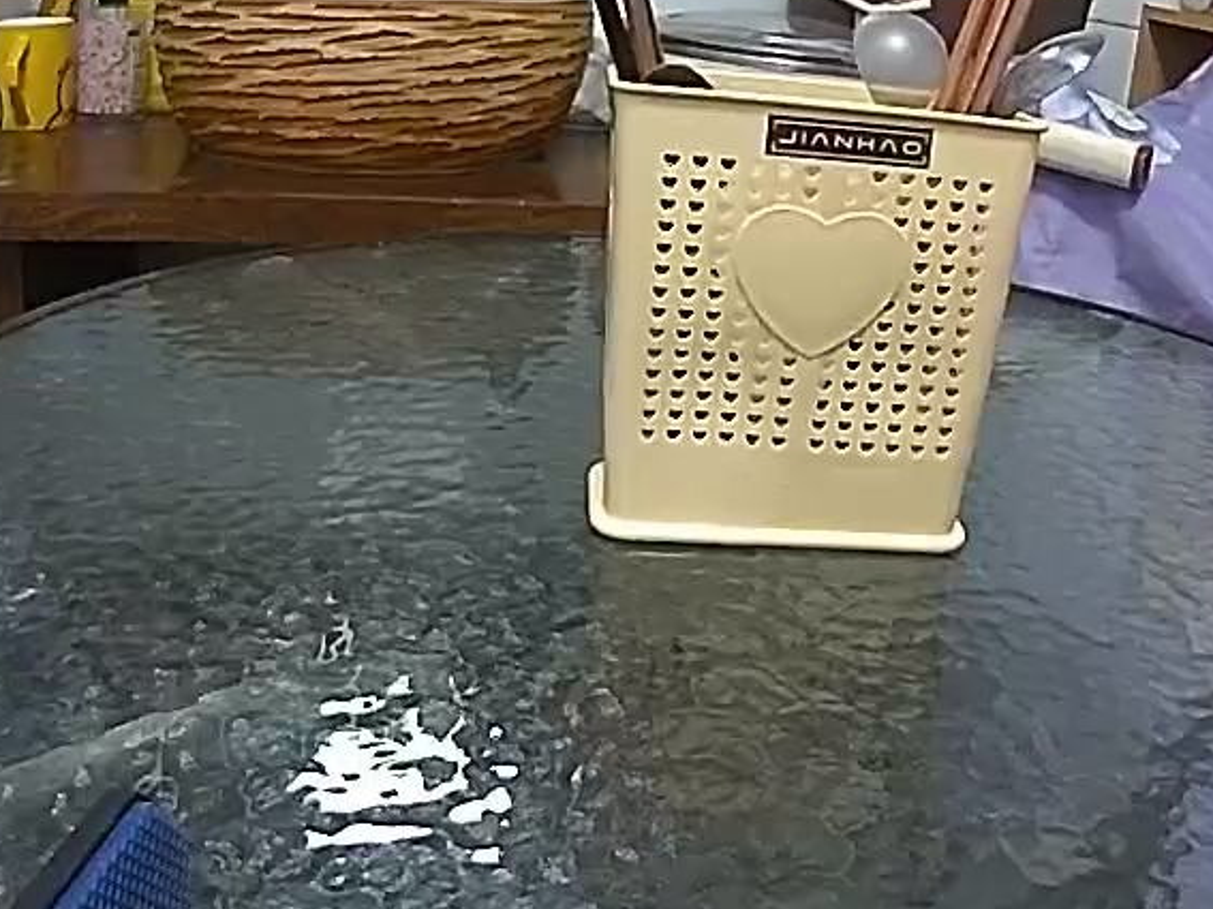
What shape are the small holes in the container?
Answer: The small holes are heart-shaped.
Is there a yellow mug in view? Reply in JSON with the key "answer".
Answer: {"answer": "yes"}
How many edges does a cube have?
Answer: A cube has 12 edges.
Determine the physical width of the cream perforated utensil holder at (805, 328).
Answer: Approx. 131 mm
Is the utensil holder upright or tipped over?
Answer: The utensil holder is standing upright.
